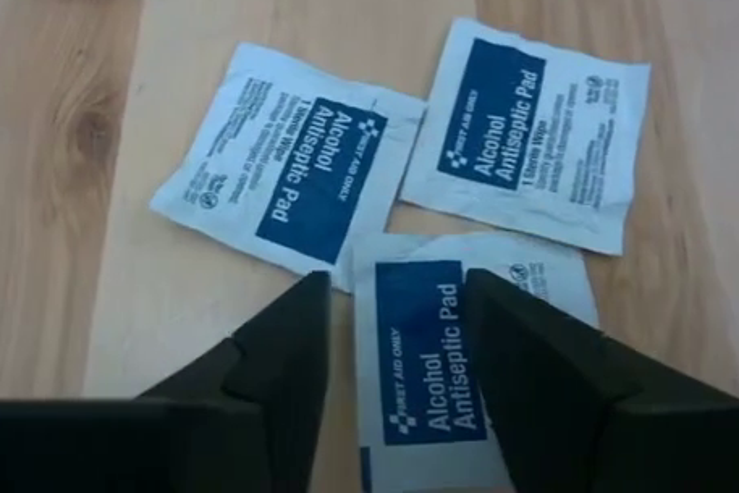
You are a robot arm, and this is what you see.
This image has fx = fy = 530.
| the white packet near (521, 167) width | 4 cm |
| the white packet near (521, 167) depth (from camera) | 10 cm |
